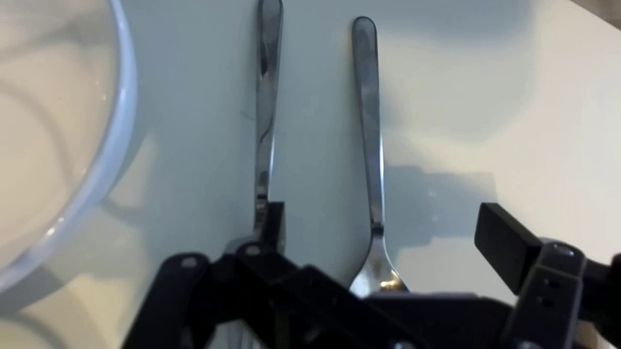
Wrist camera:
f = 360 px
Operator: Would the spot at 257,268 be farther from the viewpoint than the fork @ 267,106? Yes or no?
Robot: no
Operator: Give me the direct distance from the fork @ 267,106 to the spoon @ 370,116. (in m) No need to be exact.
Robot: 0.05
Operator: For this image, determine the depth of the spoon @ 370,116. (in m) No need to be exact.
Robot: 0.18
